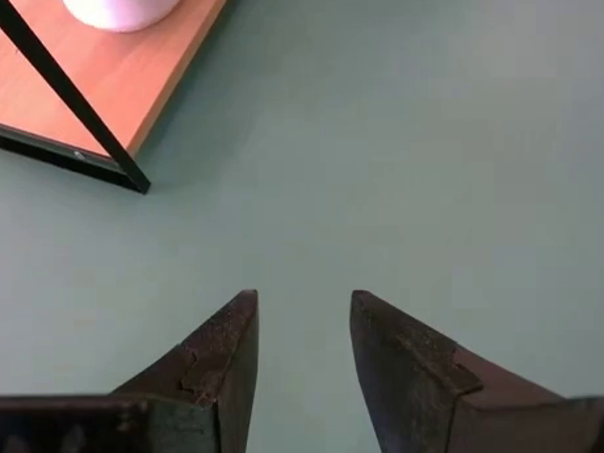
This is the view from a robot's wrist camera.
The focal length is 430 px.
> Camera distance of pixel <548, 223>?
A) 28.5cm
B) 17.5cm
A
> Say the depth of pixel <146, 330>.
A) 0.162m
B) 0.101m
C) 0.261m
C
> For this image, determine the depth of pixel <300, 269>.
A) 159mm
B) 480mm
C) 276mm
C
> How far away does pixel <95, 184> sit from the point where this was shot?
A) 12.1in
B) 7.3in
A
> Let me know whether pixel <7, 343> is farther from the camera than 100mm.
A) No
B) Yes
B
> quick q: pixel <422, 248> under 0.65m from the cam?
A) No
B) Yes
B
